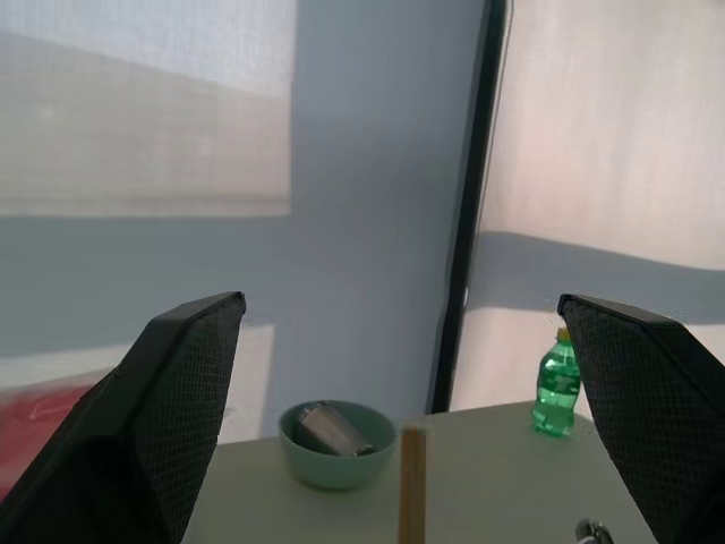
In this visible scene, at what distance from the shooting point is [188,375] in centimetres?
7.2

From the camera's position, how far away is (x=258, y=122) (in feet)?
2.26

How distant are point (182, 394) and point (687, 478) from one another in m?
0.08

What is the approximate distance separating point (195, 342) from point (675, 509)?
79 millimetres

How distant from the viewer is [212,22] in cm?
63.2

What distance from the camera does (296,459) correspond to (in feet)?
1.43

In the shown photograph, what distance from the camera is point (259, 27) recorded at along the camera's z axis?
26.13 inches

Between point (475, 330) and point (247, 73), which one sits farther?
point (475, 330)

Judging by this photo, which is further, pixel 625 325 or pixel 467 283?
pixel 467 283

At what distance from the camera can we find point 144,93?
0.61 metres

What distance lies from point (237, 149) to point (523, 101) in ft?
1.85

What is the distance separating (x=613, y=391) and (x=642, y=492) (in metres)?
0.02

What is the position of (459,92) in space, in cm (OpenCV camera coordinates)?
(18.8, -35.1, 86.9)

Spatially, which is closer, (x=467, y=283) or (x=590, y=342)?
(x=590, y=342)

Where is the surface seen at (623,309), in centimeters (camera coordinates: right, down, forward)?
(5.0, 0.7, 8.6)

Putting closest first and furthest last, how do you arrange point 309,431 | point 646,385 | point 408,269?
point 646,385
point 309,431
point 408,269

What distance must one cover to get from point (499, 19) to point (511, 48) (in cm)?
5.6

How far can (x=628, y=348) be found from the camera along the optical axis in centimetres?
7.9

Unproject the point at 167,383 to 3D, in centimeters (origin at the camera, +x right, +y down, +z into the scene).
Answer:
(-2.9, 1.6, 6.6)

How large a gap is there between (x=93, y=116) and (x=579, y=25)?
2.945ft

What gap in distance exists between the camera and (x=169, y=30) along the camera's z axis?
60.9cm

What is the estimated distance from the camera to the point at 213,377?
8.3cm

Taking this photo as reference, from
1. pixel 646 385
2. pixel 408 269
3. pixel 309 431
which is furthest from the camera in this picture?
pixel 408 269
